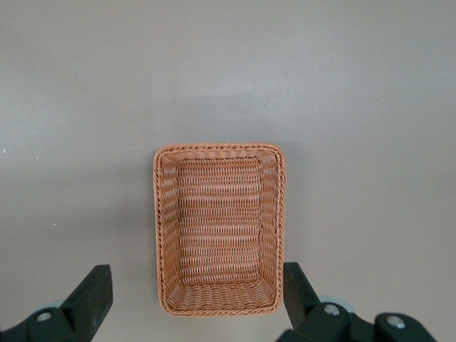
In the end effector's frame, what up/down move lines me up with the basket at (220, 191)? 0.050 meters down
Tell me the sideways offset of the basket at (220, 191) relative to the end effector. 0.023 meters to the right
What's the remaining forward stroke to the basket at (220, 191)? ~0.431 meters
